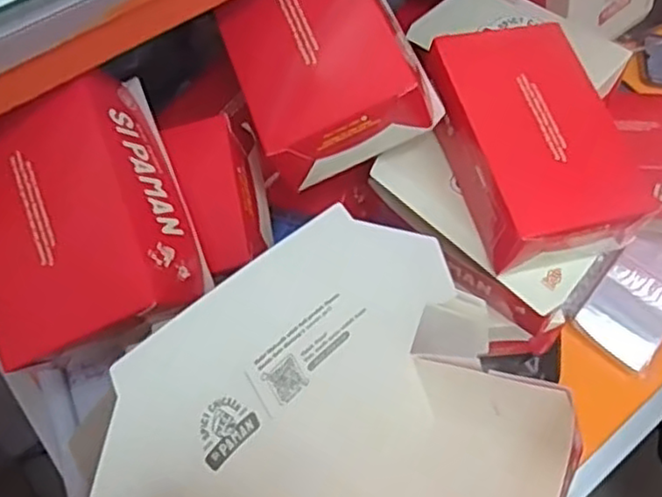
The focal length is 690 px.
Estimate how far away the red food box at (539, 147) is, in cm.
52.0
